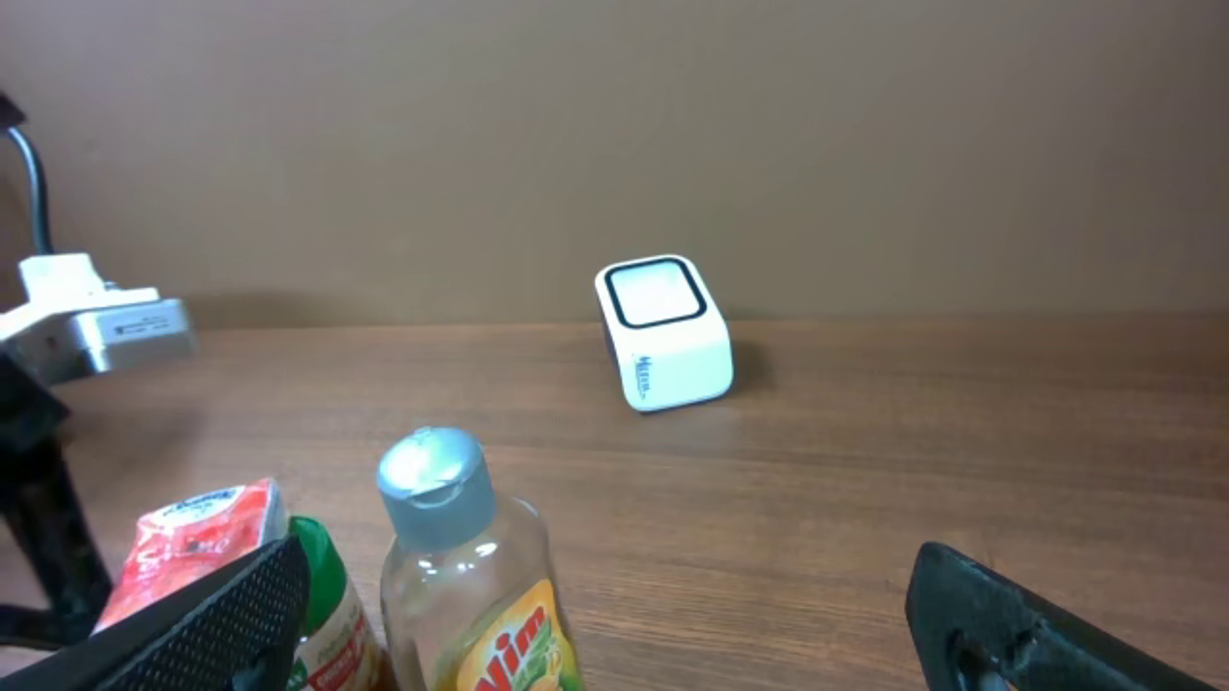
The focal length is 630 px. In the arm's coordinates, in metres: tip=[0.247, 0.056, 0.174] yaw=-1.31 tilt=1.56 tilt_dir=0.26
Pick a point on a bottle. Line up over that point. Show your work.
Bottle: pixel (475, 624)
Spot straight below the gripper: below the picture
Gap right in the picture ≈ -0.050 m
Gap up in the picture ≈ 0.062 m
Picture right, in the arm's axes = (cos(yaw), sin(yaw)) = (cos(-1.31), sin(-1.31)) = (0.258, -0.966)
Picture up, in the arm's axes = (-sin(yaw), cos(yaw)) = (0.966, 0.258)
Move = gap right × picture right + gap up × picture up = -0.050 × (0.258, -0.966) + 0.062 × (0.966, 0.258) = (0.047, 0.064) m
New position = tip + move = (0.247, 0.056) + (0.047, 0.064) = (0.294, 0.120) m
Distance to move = √(0.047² + 0.064²) = 0.079 m
Already lined up (within 0.02 m)? 0.079 ≥ 0.02, so no
